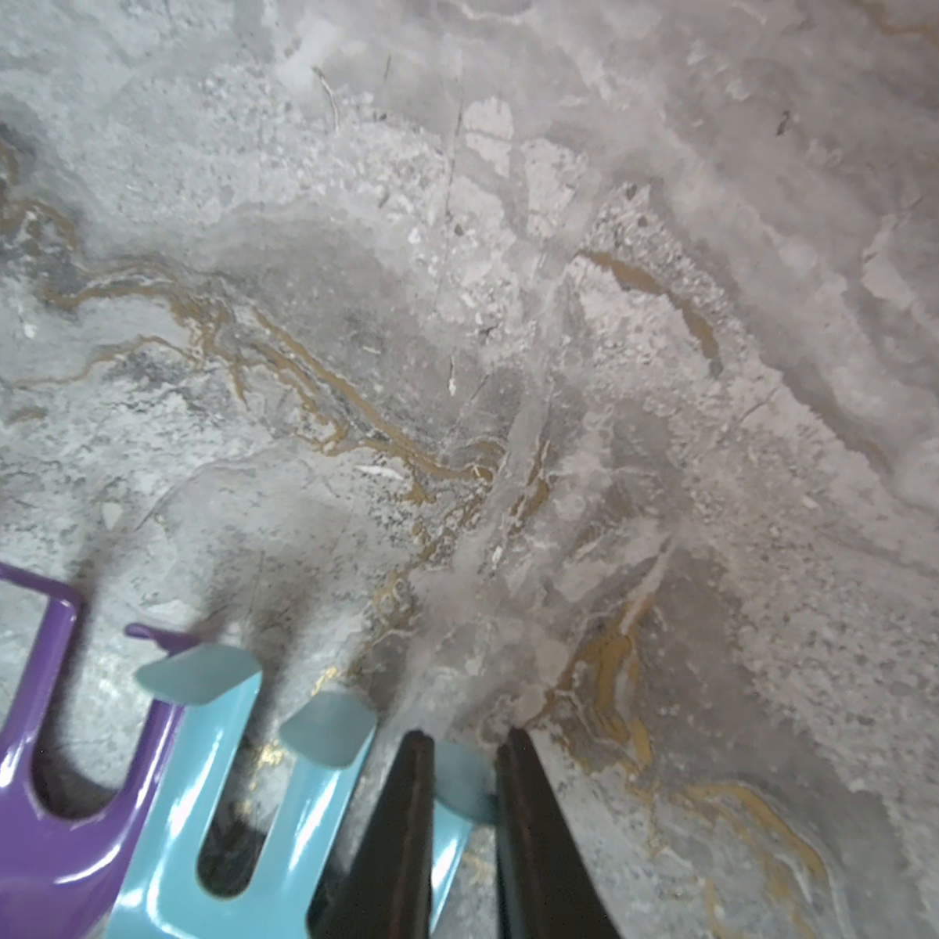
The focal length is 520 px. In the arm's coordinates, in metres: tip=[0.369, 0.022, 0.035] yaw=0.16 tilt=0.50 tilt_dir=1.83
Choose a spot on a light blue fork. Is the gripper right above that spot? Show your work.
Light blue fork: at (293, 836)
Where the gripper would land: (480, 699)
Gap right in the image ≈ -0.040 m
Gap up in the image ≈ -0.025 m
Image right, in the arm's axes = (cos(yaw), sin(yaw)) = (cos(0.16), sin(0.16)) = (0.987, 0.159)
Image up, in the arm's axes = (-sin(yaw), cos(yaw)) = (-0.159, 0.987)
Move = gap right × image right + gap up × image up = -0.040 × (0.987, 0.159) + (-0.025) × (-0.159, 0.987) = (-0.036, -0.031) m
New position = tip + move = (0.369, 0.022) + (-0.036, -0.031) = (0.333, -0.009) m
Length of the move = √((-0.036)² + (-0.031)²) = 0.048 m
Lined up (within 0.02 m)? 0.048 ≥ 0.02, so no
